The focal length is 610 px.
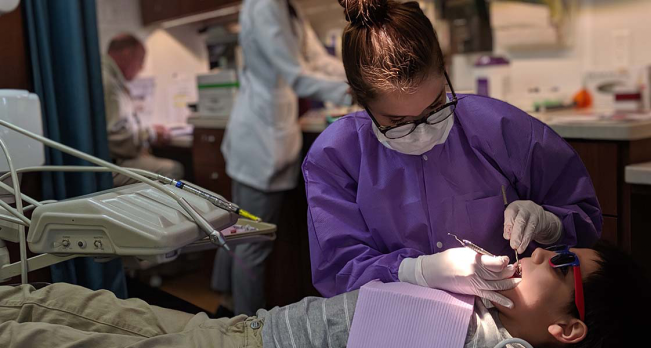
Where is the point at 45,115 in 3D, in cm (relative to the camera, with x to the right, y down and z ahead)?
(-68, -14, 148)

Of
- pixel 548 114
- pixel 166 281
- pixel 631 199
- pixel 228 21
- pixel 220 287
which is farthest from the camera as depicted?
pixel 228 21

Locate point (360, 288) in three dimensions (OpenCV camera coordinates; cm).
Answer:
(6, 19, 102)

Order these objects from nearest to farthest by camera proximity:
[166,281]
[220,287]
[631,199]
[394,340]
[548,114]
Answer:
[394,340] < [631,199] < [166,281] < [548,114] < [220,287]

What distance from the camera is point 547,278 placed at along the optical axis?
1068 millimetres

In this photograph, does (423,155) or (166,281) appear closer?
(423,155)

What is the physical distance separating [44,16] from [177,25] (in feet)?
8.47

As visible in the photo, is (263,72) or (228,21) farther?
(228,21)

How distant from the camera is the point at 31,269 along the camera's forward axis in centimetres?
111

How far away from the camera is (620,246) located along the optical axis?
1.30 m

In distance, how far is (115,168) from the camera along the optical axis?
1.16 m

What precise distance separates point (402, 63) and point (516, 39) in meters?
1.79

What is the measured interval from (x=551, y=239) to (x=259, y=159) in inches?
53.9

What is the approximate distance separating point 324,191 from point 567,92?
175 centimetres

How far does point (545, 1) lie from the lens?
8.04 feet

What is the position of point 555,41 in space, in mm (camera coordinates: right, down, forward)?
(952, -548, 2525)

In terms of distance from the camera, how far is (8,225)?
1.12m

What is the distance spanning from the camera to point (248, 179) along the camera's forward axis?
2.33 m

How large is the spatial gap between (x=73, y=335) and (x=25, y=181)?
55cm

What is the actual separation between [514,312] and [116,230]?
68 centimetres

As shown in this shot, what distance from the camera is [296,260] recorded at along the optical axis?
245 centimetres

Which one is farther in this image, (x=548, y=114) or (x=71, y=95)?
(x=548, y=114)

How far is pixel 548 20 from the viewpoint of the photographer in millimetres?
2459
